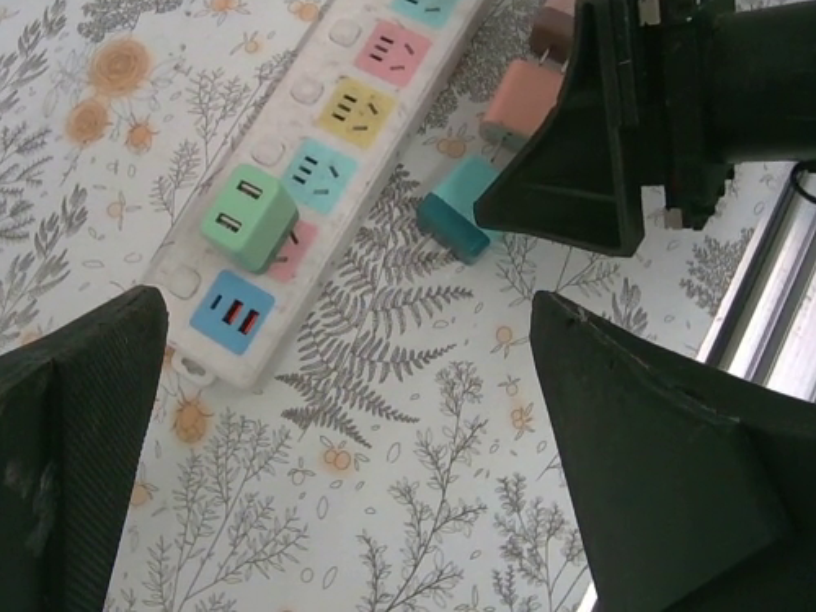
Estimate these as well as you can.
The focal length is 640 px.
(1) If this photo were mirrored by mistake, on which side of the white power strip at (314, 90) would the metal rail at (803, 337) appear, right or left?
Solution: left
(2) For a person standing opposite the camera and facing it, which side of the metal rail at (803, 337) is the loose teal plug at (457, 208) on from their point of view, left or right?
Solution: right
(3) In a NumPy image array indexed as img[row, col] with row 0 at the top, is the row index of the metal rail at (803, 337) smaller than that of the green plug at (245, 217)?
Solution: no
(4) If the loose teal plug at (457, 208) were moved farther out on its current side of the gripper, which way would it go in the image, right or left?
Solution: right
